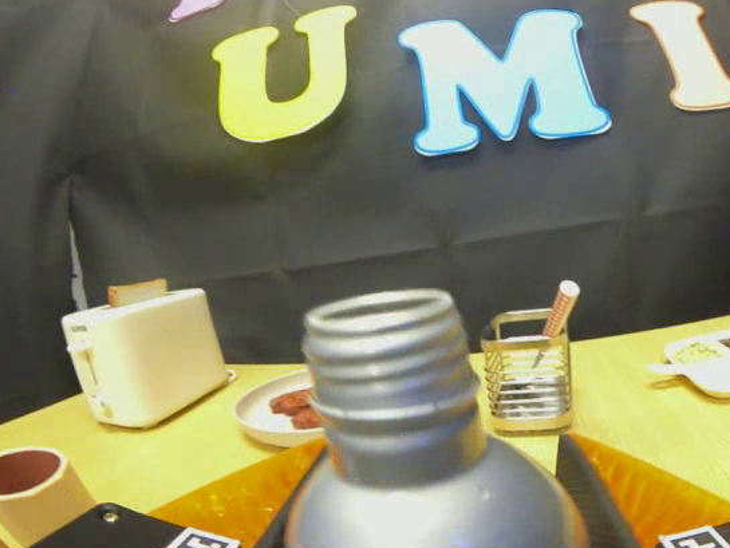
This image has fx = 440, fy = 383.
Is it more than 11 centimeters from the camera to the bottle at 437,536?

no

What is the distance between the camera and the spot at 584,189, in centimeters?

60

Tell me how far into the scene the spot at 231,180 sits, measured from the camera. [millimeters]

791

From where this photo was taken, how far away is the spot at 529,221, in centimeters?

63

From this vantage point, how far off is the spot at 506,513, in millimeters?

70

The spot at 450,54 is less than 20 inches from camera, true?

no

